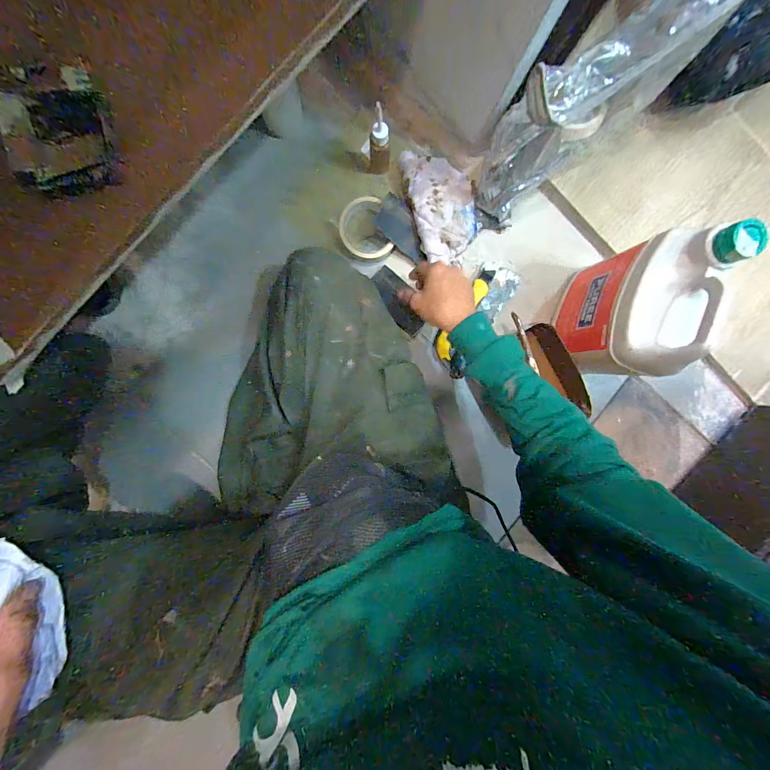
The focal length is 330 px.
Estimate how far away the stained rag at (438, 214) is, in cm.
53.1
